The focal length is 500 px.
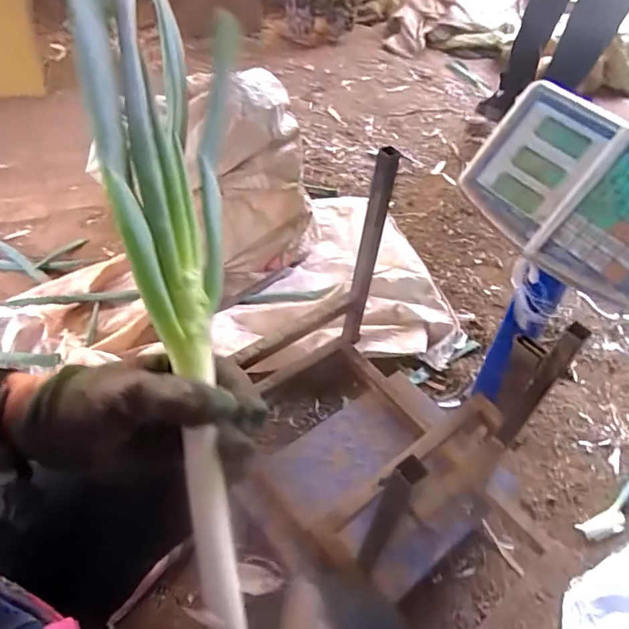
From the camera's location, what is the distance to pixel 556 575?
0.83 m

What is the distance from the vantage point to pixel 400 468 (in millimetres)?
440

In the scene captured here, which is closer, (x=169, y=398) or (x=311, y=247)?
(x=169, y=398)

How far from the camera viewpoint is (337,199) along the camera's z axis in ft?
4.82

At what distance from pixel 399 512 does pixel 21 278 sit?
44.34 inches

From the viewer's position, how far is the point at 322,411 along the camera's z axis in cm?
100.4

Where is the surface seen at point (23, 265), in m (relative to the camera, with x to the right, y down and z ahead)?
(-0.698, -0.115, 1.238)

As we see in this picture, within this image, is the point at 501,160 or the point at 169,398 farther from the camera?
the point at 501,160

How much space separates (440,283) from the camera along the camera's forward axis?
1.32 m

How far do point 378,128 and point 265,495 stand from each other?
148.5 centimetres

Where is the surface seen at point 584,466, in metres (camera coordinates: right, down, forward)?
(0.538, 0.303, 0.979)

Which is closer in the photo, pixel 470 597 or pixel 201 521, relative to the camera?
pixel 201 521

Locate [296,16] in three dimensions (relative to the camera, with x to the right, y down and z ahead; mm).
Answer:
(-75, -1253, 2165)

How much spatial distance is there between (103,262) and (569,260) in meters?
1.08

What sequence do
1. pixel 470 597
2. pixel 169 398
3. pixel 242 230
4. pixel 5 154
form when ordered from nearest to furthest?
pixel 169 398 < pixel 470 597 < pixel 242 230 < pixel 5 154

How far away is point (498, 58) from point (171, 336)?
8.231ft

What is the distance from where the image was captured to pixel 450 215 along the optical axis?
1.52 m

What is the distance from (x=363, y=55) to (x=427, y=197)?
108.2 cm

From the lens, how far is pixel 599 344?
1.20 meters

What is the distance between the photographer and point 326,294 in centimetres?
117.5

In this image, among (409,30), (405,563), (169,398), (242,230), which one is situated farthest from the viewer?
(409,30)

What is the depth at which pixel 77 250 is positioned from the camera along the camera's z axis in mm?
1313

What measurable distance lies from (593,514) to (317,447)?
53.7cm
